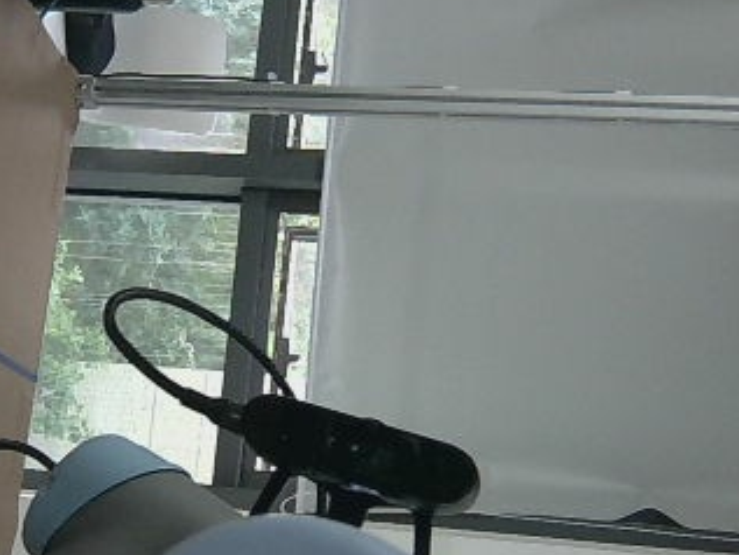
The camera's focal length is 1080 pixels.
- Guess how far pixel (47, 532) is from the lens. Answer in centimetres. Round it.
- ~47 centimetres
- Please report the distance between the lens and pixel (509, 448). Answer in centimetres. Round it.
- ~261 centimetres
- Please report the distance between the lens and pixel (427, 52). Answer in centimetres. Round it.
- ~289 centimetres
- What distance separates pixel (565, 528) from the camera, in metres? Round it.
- ~2.52 metres
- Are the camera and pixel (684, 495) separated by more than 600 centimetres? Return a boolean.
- false
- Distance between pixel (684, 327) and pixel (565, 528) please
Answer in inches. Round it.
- ~22 inches
